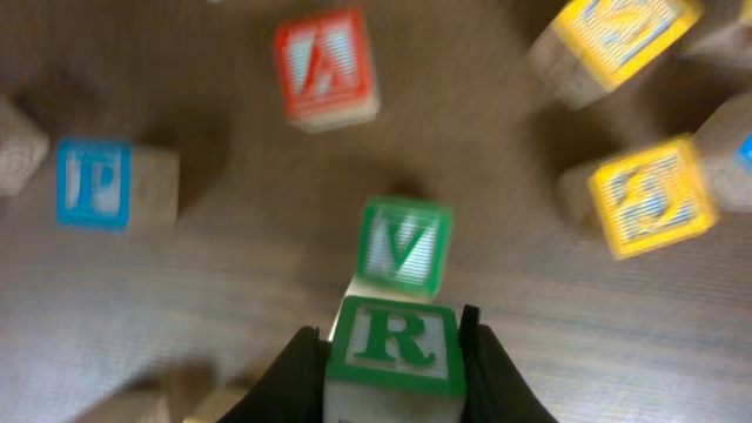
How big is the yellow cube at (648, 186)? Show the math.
Actual span ~ 3.1 cm
Edges: (637, 153), (667, 243)
Span in the image = sqrt((667 - 637)**2 + (243 - 153)**2) = 95 px
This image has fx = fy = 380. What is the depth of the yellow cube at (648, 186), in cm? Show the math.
Distance = focal length * actual span / span in the image = 380 * 3.1 / 95 = 12.4 cm
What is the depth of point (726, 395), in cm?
15.3
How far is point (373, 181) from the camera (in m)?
0.16
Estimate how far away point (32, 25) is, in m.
0.17
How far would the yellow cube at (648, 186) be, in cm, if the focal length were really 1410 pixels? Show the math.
Distance = focal length * actual span / span in the image = 1410 * 3.1 / 95 = 46.0 cm
